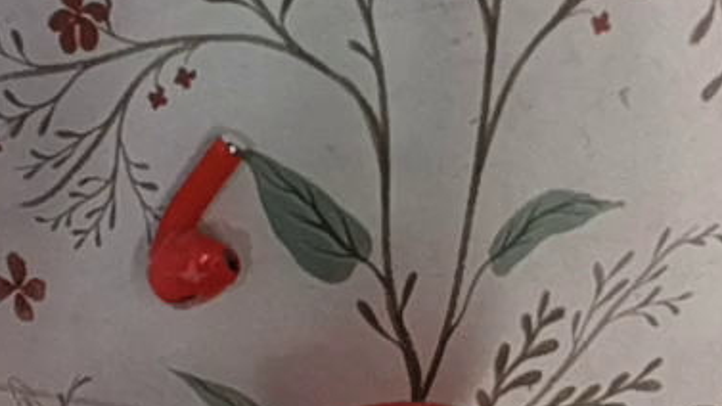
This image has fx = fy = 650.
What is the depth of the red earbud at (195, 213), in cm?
11.6
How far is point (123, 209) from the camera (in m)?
0.12
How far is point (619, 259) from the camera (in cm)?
11.9
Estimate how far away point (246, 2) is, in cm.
11.3
